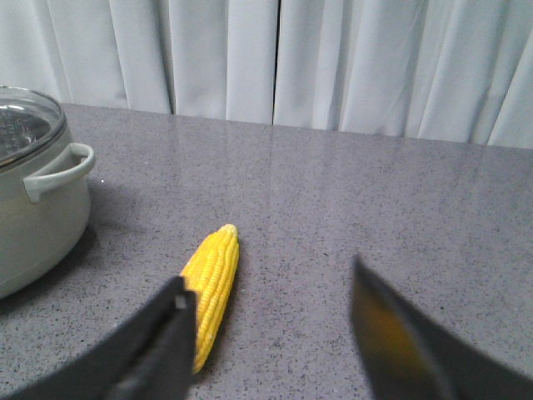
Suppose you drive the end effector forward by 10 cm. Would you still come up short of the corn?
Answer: Yes
